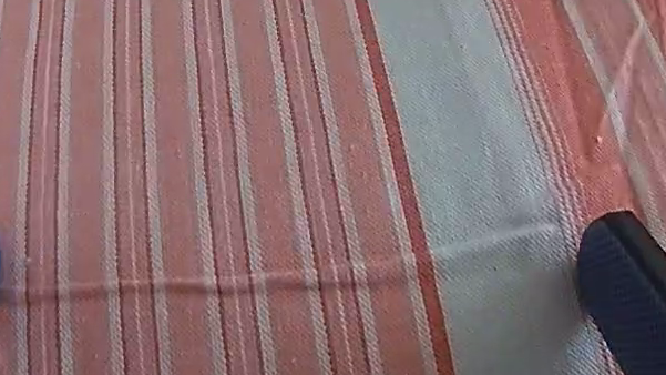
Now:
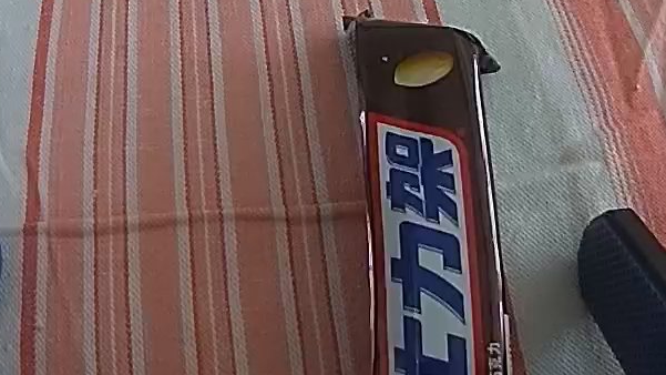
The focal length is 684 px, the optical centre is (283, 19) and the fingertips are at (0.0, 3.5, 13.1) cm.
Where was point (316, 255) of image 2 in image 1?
[249, 327]
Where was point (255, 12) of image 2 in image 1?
[191, 67]
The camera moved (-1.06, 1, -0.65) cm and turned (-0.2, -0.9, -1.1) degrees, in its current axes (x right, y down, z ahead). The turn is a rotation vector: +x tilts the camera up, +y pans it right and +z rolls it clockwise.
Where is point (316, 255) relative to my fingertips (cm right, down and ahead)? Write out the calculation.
In image 1: (249, 327)
Lens distortion: too large to triangulate
Depth ≈ 11.0 cm
Right of the camera ≈ 0.6 cm
Down from the camera ≈ 4.0 cm
From the fingertips = (right, down, depth) - fingertips = (0.6, 4.0, 11.0) - (0.0, 3.5, 13.1) = (0.6, 0.5, -2.1) cm
Would closing now pinch that exact spot? yes
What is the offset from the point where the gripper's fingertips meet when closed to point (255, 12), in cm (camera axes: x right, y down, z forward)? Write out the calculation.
In image 1: (191, 67)
Lens distortion: small
Corrected for the turn = (191, 67) rotated by (0.2, 0.9, 1.1) degrees = (201, 63)
Disparity in x = 201 - 255 = -54 px
Pixels from centre = 201 - 283 = -82 px
Depth = (focal length · move right - pixels from centre · move ahead) / disparity = (684 · (-1.06) - (-82) · (-0.65)) / (-54) = (-725.04 - 53.3) / (-54) = -778.34 / (-54) = 14.4 cm
Right of the camera = (x - centre x) · depth / focal length = (255 - 283) · 14.4 / 684 = -0.6 cm
Down from the camera = (y - centre y) · depth / focal length = (12 - 19) · 14.4 / 684 = -0.1 cm
From the fingertips = (right, down, depth) - fingertips = (-0.6, -0.1, 14.4) - (0.0, 3.5, 13.1) = (-0.6, -3.6, 1.3) cm
Would closing now pinch that exact spot? no
